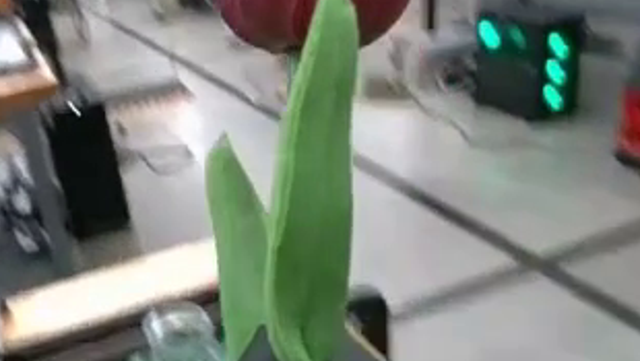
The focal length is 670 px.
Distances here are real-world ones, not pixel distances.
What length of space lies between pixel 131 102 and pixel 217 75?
2.381ft

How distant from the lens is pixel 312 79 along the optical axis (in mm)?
94

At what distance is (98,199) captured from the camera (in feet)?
8.58

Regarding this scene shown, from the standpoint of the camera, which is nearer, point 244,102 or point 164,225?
point 164,225

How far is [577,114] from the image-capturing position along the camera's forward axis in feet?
11.71

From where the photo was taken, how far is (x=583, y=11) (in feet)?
10.80

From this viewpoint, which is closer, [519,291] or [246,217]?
[246,217]

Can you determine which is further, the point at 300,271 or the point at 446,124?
the point at 446,124

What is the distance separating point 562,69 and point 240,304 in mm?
3458

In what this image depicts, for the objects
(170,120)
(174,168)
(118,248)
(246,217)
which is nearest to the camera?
(246,217)

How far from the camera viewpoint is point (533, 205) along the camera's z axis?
107.48 inches

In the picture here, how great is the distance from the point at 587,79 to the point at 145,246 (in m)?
2.70

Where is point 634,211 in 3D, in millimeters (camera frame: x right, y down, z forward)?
(1124, 122, 2621)

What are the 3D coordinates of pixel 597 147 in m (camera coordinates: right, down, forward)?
(1.200, -0.133, 3.186)

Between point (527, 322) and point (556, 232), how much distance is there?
579 mm

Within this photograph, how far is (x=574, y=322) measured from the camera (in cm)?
202.0

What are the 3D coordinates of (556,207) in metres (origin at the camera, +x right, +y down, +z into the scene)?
(0.878, 0.110, 2.698)

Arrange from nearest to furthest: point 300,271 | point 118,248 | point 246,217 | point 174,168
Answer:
point 300,271
point 246,217
point 118,248
point 174,168

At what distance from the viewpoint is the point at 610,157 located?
3080 mm

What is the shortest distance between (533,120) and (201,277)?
303.4 centimetres

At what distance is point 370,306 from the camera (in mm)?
624

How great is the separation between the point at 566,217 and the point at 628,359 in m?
0.82

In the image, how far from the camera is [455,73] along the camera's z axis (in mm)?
4139
